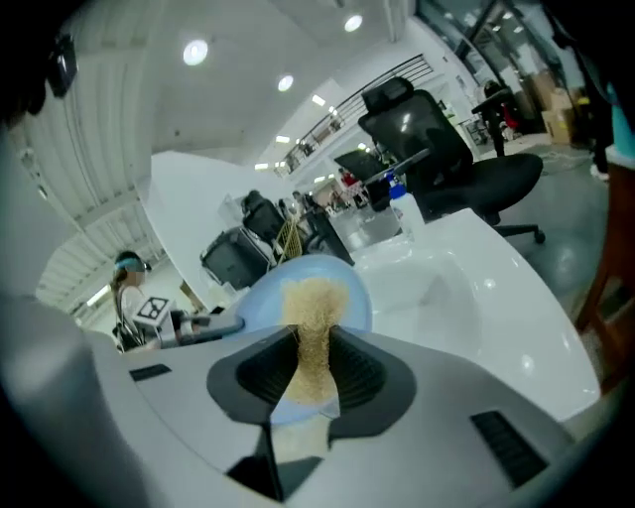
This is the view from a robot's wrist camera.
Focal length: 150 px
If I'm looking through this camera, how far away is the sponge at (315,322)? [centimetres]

around 10.3 centimetres

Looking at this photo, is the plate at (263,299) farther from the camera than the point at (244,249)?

nope

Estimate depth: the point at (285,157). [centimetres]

around 617.5 centimetres

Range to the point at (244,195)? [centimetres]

around 323.0 centimetres

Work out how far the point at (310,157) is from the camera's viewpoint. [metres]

around 5.484 metres

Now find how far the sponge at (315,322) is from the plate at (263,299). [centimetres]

around 20.1 centimetres

